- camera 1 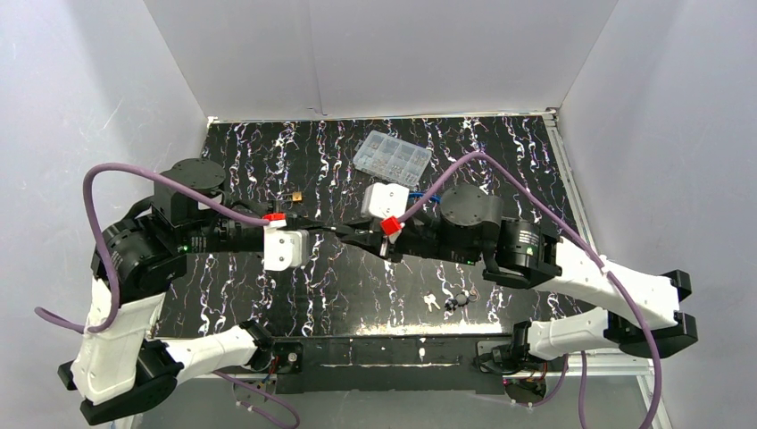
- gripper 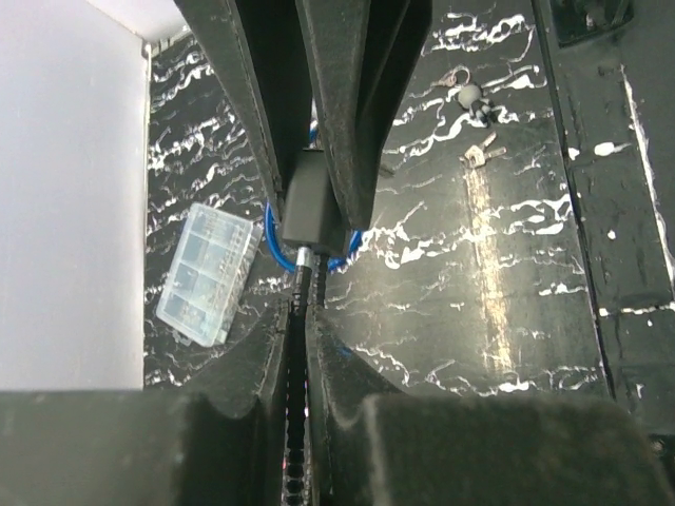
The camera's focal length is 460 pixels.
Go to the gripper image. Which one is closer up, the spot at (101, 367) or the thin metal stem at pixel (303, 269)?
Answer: The thin metal stem at pixel (303, 269)
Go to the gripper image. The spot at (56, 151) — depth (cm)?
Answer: ~74.9 cm
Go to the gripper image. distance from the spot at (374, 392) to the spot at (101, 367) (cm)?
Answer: ~80.8 cm
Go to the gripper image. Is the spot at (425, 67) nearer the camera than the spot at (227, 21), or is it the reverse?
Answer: The spot at (227, 21)
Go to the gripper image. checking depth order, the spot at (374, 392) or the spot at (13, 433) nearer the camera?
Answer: The spot at (13, 433)
